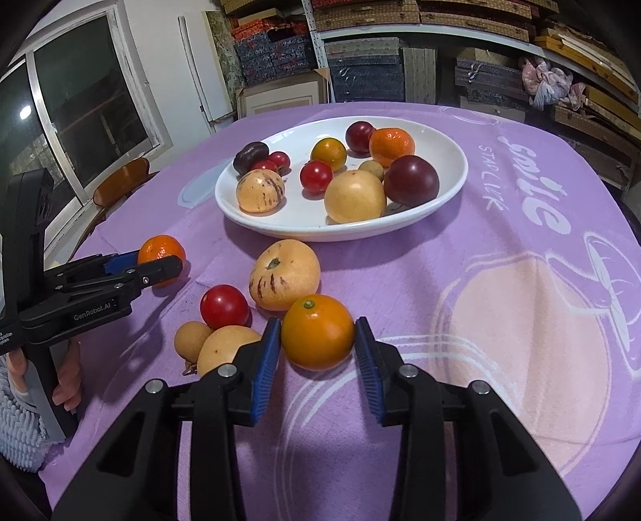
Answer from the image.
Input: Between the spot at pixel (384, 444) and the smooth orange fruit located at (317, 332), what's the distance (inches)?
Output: About 2.6 inches, straight-line.
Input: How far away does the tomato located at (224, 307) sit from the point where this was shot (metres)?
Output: Depth: 0.136 metres.
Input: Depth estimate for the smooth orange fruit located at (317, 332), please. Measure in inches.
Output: I'd estimate 4.2 inches.
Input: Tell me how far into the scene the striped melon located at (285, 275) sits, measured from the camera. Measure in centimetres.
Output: The camera is 13.6 centimetres from the striped melon located at (285, 275).
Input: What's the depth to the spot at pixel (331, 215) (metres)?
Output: That's 0.179 metres.
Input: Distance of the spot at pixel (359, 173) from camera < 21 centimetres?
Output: yes
